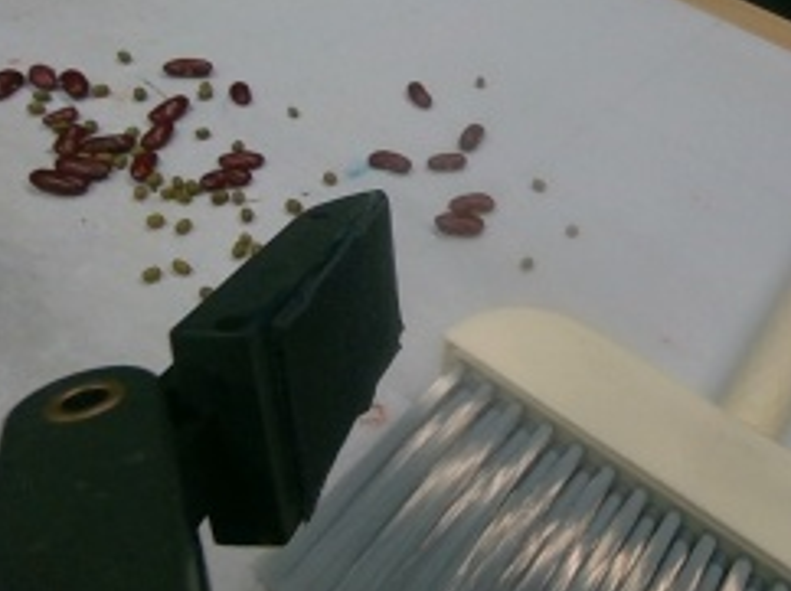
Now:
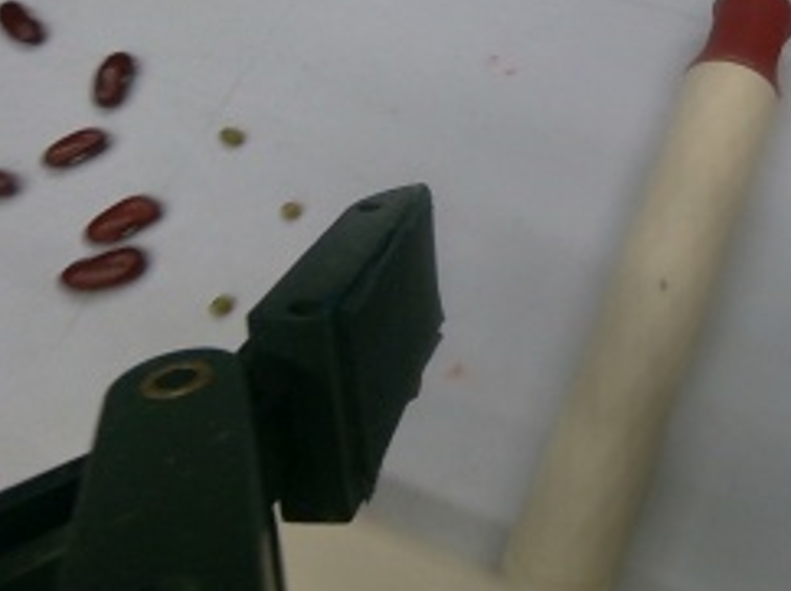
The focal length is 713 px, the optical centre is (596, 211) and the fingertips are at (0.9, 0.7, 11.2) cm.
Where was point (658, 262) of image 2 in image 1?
out of view
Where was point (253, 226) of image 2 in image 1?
[548, 233]
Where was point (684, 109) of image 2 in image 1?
out of view
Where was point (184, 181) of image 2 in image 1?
[508, 198]
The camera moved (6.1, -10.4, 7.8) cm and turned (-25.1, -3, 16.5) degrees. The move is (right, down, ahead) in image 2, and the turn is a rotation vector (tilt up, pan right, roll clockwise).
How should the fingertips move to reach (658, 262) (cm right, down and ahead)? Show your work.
Match in image 1: out of view, so can't triangulate
Depth ≈ 15.5 cm
Right of the camera = (x − centre x) × depth / focal length = (658 − 596) × 15.5 / 713 = 1.3 cm
Down from the camera = (y − centre y) × depth / focal length = (262 − 211) × 15.5 / 713 = 1.1 cm
From the fingertips = (right, down, depth) − fingertips = (1.3, 1.1, 15.5) − (0.9, 0.7, 11.2) = (0.4, 0.4, 4.3) cm
Between the fingers? no
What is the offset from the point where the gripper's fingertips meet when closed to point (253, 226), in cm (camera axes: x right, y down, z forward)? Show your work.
Match in image 1: (548, 233)
Lens distortion: small
Corrected for the turn = (548, 233) rotated by (25.1, 3, -16.5) degrees = (544, -83)
Parallax in y = -83 − 226 = -309 px
Pixels from centre = -83 − 211 = -294 px
Depth = (focal length × move down − pixels from centre × move ahead) / parallax = (713 × (-10.4) − (-294) × 7.8) / (-309) = (-7415.2 − (-2293.2)) / (-309) = -5122 / (-309) = 16.6 cm
Right of the camera = (x − centre x) × depth / focal length = (253 − 596) × 16.6 / 713 = -8.0 cm
Down from the camera = (y − centre y) × depth / focal length = (226 − 211) × 16.6 / 713 = 0.3 cm
From the fingertips = (right, down, depth) − fingertips = (-8.0, 0.3, 16.6) − (0.9, 0.7, 11.2) = (-8.9, -0.4, 5.4) cm
Between the fingers? no
